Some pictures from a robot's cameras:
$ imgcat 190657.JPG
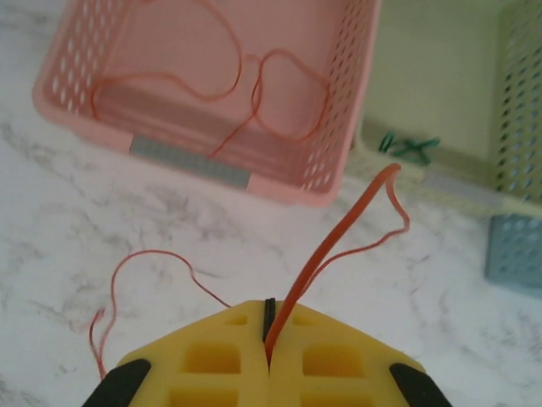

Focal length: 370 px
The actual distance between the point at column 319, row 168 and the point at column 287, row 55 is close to 13.5 cm.
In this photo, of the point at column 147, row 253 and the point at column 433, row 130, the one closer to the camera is the point at column 147, row 253.
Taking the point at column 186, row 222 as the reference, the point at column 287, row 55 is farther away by 4.8 cm.
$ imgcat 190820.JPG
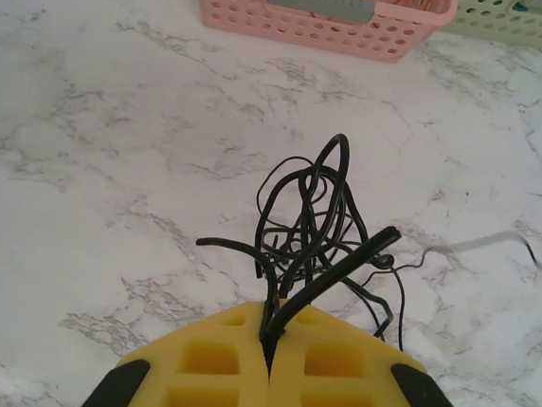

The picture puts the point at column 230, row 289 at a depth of 30.7 cm.
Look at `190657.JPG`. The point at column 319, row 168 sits 30.2 cm from the camera.
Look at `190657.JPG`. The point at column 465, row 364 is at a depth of 37.0 cm.
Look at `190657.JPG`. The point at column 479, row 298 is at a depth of 38.7 cm.
